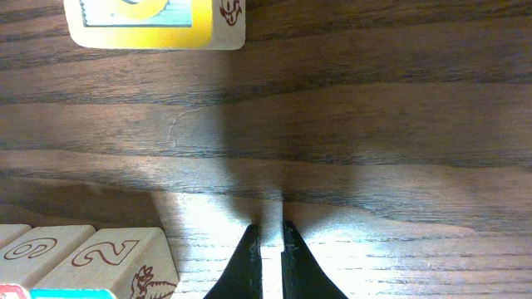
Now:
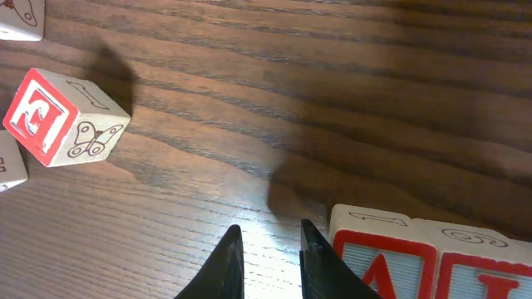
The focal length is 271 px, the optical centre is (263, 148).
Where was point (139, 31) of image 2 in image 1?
out of view
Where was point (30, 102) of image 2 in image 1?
out of view
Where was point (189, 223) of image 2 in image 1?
out of view
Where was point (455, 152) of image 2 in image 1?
[34, 165]
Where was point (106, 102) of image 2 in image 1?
out of view
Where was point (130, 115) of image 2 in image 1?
out of view
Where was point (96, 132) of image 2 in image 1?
out of view
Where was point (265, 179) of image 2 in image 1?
out of view
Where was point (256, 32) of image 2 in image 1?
out of view
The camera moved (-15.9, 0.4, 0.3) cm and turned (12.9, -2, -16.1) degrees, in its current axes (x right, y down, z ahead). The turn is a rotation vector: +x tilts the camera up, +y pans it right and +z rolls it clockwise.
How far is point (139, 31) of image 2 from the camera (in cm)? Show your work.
In image 1: out of view, so can't triangulate
Depth by eye ≈ 12.9 cm
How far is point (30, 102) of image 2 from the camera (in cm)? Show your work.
In image 1: out of view, so can't triangulate
Depth by eye ≈ 10.8 cm
